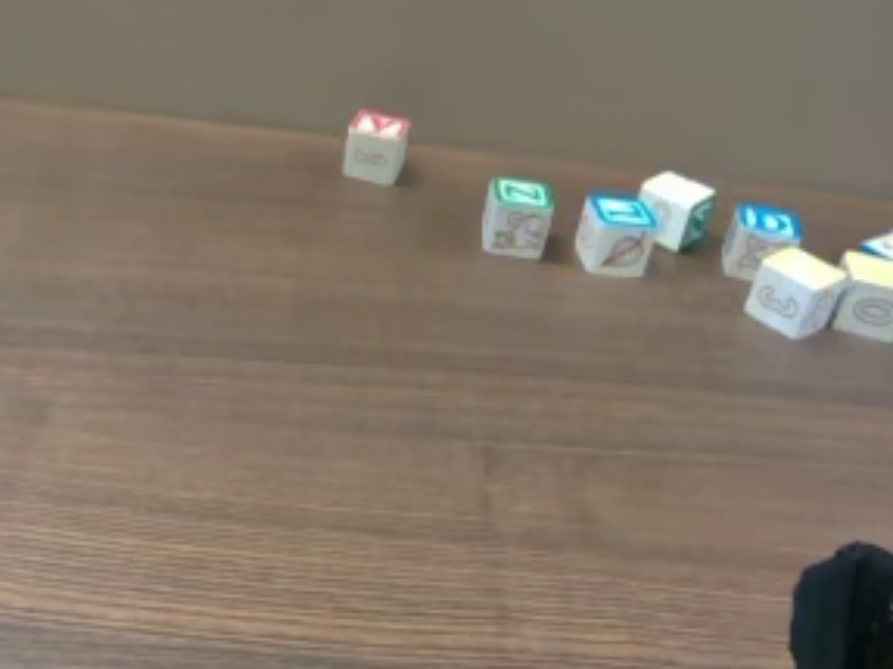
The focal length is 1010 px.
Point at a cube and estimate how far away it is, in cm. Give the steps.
Location: (801, 284)
Endpoints: (757, 273), (832, 311)
Size in the image = √((832 − 757)² + (311 − 273)²) = 84 px
Physical size ≈ 3.9 cm
Depth = focal length × physical size ÷ size in the image = 1010 × 3.9 ÷ 84 = 46.9 cm
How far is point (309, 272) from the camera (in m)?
0.481
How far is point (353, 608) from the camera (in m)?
0.310
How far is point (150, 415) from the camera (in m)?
0.379
